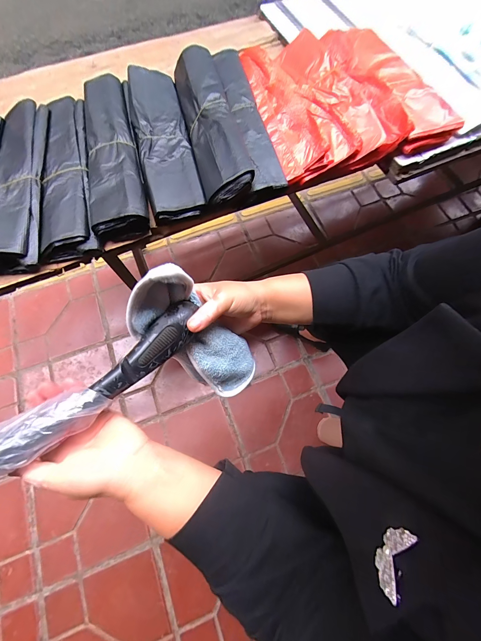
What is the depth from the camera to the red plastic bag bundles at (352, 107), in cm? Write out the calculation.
Opposite edges: (285, 179), (463, 120)
True span across the view ≈ 34.8 cm
Span in the image = √((463 - 285)² + (179 - 120)²) = 188 px
Focal length ≈ 260 px
Depth = focal length × true span / span in the image = 260 × 34.8 / 188 = 48.1 cm
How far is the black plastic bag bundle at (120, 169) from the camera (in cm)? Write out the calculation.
Opposite edges: (102, 75), (123, 240)
True span across the view ≈ 28.8 cm
Span in the image = √((123 - 102)² + (240 - 75)²) = 166 px
Depth = focal length × true span / span in the image = 260 × 28.8 / 166 = 45.1 cm
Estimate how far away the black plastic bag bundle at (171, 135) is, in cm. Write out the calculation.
Opposite edges: (141, 67), (180, 220)
True span across the view ≈ 27.3 cm
Span in the image = √((180 - 141)² + (220 - 67)²) = 158 px
Depth = focal length × true span / span in the image = 260 × 27.3 / 158 = 44.9 cm
